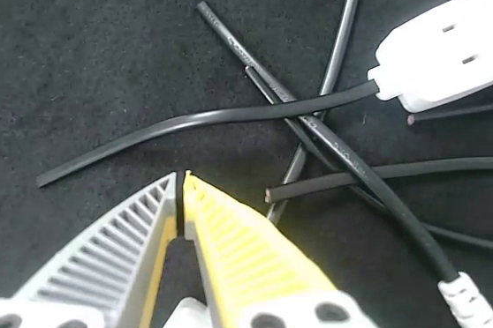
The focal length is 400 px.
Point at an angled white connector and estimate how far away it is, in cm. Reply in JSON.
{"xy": [435, 59], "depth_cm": 12.9}
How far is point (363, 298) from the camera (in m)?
0.13
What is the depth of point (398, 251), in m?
0.14
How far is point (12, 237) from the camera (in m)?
0.15
